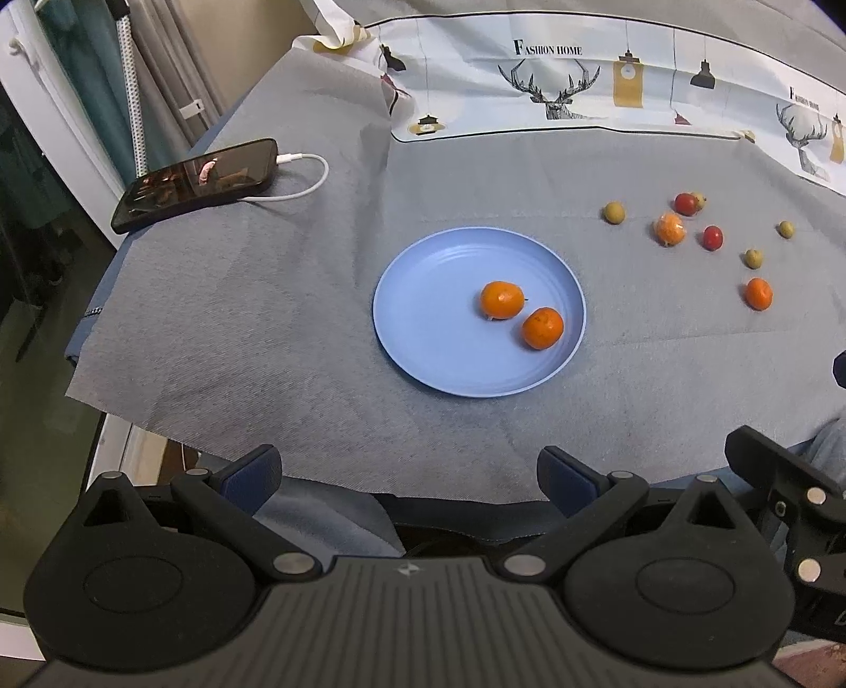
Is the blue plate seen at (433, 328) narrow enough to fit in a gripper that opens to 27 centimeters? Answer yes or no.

Yes.

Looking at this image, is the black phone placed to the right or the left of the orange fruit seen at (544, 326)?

left

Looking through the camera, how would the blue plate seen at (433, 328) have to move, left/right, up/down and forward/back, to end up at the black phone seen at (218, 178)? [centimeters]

left 18.5 / up 12.6 / back 8.7

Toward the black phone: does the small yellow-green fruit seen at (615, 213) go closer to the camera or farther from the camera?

closer

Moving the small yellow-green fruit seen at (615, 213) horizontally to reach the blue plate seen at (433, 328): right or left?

left

